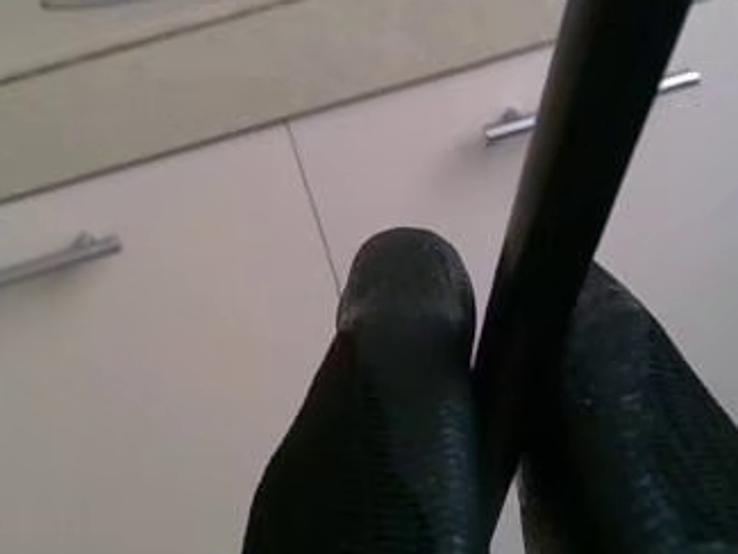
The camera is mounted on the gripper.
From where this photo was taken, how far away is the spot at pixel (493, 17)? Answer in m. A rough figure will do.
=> 0.56
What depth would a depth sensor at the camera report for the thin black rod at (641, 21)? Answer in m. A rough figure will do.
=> 0.06
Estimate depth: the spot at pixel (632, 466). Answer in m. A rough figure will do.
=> 0.06
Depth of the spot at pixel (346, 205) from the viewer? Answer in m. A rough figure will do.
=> 0.60
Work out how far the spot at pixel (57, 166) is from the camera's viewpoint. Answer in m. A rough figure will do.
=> 0.57
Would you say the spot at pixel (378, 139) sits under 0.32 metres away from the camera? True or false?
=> false
